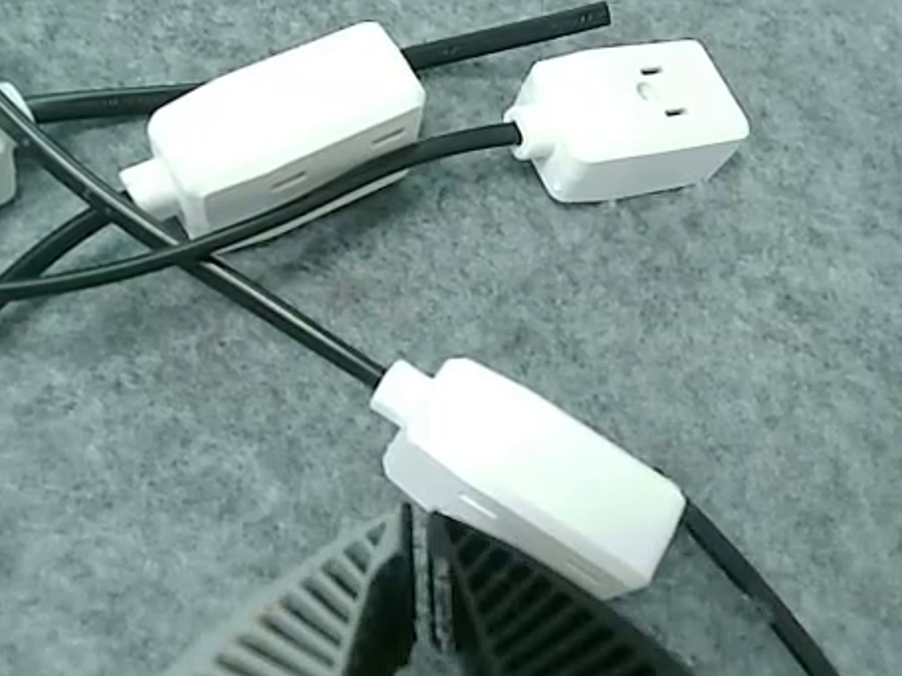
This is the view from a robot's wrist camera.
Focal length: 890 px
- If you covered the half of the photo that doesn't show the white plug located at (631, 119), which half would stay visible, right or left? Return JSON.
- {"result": "right"}
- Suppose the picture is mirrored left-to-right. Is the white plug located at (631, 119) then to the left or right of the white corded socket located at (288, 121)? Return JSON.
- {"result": "left"}
